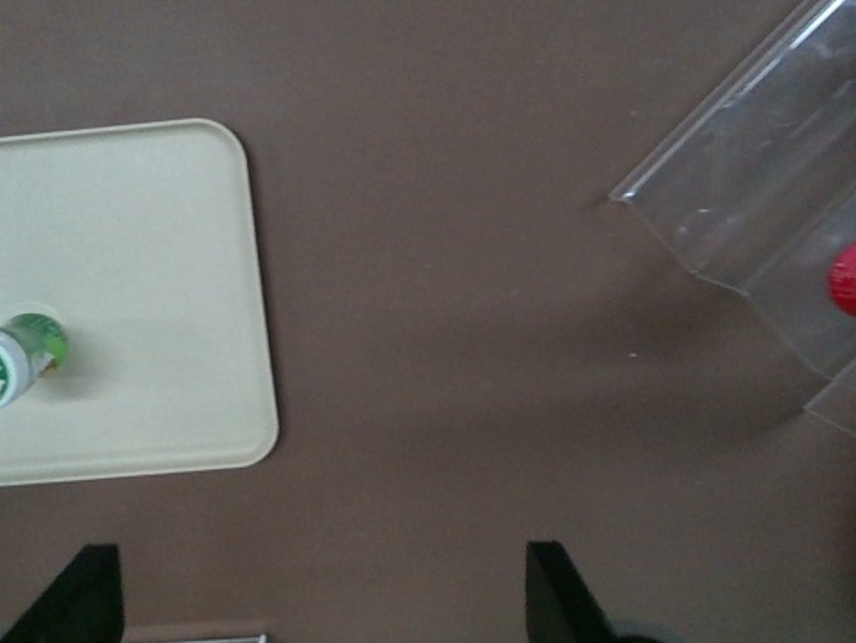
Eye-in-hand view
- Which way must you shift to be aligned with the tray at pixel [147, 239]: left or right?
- Left.
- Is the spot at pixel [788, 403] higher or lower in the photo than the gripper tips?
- Higher.
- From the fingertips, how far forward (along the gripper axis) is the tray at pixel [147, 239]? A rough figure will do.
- 38 centimeters.
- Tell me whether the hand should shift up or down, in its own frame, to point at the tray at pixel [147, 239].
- Up.
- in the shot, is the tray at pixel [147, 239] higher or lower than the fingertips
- Higher.
